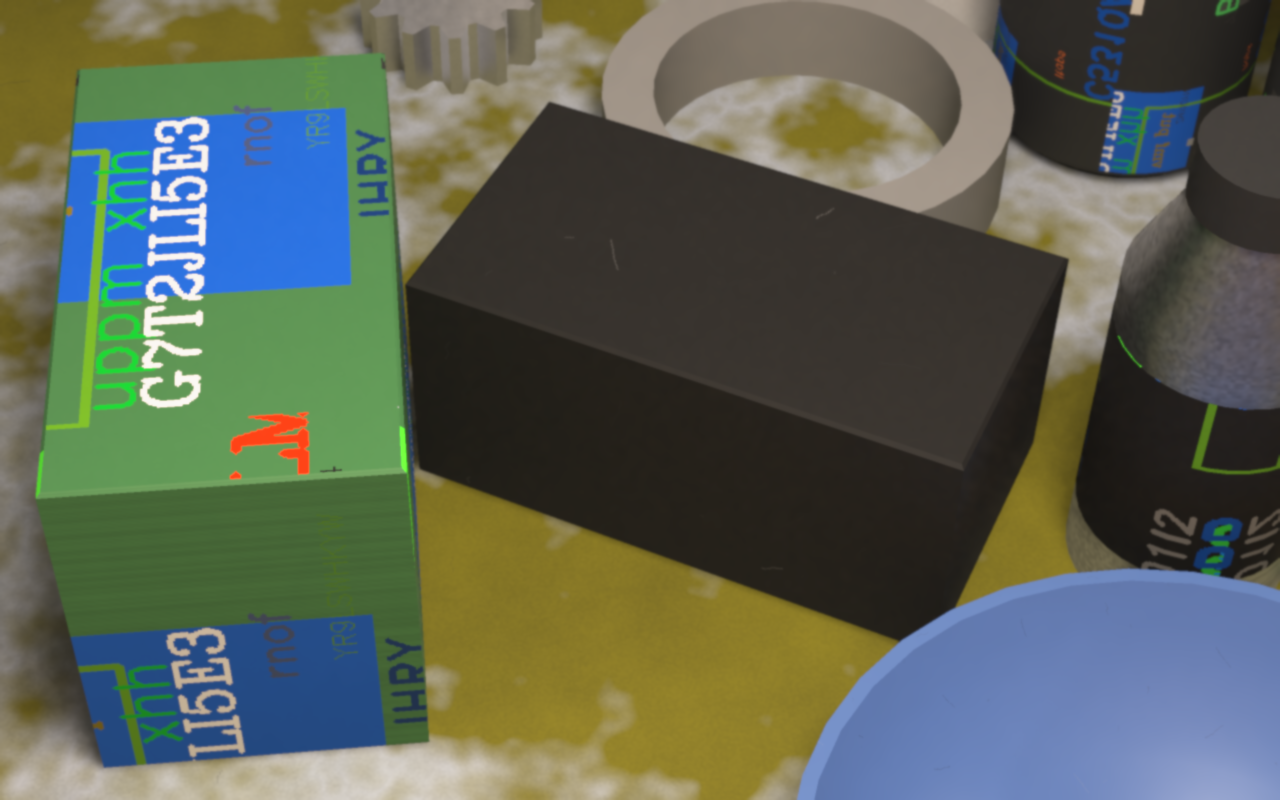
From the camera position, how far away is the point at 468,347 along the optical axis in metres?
0.485

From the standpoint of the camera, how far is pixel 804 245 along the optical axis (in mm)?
489

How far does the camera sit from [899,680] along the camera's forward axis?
1.442ft

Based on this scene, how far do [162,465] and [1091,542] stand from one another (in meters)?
0.197

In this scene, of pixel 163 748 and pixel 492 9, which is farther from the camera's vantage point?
pixel 492 9

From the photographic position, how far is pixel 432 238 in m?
0.575

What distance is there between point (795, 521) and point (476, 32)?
0.193 m

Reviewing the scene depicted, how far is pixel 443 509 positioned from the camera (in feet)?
1.683

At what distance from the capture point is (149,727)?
1.494 ft

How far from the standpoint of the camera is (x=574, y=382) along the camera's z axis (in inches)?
18.81

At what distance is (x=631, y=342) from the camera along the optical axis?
46.8 cm

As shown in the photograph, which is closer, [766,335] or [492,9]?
[766,335]

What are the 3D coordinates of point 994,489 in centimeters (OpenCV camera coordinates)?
(7.5, 1.9, 49.3)

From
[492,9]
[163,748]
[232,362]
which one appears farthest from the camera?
[492,9]

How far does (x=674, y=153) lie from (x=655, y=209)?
0.019 metres

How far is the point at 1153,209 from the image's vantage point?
0.587 meters

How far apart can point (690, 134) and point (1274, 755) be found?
23.2 cm

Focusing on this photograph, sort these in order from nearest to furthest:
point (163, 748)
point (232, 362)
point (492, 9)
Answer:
point (232, 362), point (163, 748), point (492, 9)

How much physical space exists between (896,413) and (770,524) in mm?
41

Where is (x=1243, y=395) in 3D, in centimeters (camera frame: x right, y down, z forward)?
(11.4, -0.1, 44.3)

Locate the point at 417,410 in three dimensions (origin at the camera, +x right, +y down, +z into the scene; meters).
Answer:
(-0.048, 0.002, 0.506)

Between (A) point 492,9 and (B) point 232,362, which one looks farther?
(A) point 492,9

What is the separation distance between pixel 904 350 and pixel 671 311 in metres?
0.048
